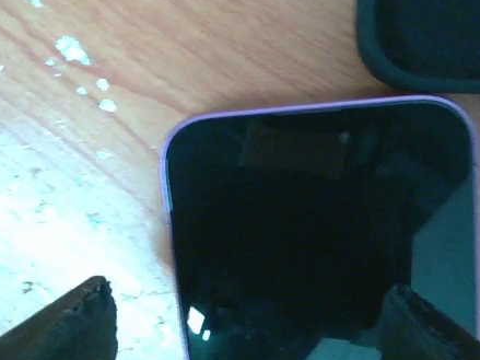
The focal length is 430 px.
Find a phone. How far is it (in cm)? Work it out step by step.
Position in the image: (304, 208)
Edge pixels: (176, 274), (476, 247)
Size in pixels = √((476 - 176)² + (274 - 247)²) = 301 px
Actual size ≈ 7.3 cm
Distance = focal length · actual size / size in pixels = 430 · 7.3 / 301 = 10.4 cm
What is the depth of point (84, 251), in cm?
11.6
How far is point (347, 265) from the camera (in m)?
0.103
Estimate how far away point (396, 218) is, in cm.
10.0
